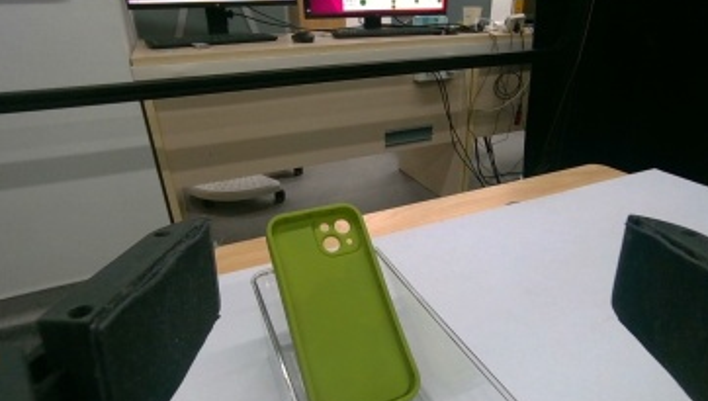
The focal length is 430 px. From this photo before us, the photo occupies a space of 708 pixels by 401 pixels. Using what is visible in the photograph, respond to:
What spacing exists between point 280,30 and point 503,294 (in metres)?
1.797

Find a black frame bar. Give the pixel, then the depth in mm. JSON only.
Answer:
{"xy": [245, 79], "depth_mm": 1055}

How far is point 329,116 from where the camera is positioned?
1513 millimetres

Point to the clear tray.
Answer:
[462,384]

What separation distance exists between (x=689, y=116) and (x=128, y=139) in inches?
64.03

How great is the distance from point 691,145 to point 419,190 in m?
1.113

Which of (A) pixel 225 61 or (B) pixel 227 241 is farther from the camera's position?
(B) pixel 227 241

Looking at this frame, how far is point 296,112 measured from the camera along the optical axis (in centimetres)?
146.2

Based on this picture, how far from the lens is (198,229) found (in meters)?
0.088

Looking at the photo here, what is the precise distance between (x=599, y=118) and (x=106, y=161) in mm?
1598

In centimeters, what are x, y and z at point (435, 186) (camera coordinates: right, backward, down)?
(39.1, -202.9, -6.5)

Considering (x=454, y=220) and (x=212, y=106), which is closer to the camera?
(x=454, y=220)

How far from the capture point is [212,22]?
5.550 ft

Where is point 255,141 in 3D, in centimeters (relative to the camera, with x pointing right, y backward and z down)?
(-33.3, -145.4, -19.8)

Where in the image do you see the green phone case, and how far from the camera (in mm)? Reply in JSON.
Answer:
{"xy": [343, 315], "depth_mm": 302}

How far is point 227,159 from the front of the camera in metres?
1.446

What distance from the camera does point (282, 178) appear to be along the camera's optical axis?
2262 mm

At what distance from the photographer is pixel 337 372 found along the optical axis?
283mm

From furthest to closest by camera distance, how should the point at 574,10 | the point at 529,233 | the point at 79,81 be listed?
the point at 574,10, the point at 79,81, the point at 529,233

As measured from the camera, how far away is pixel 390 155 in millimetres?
2517
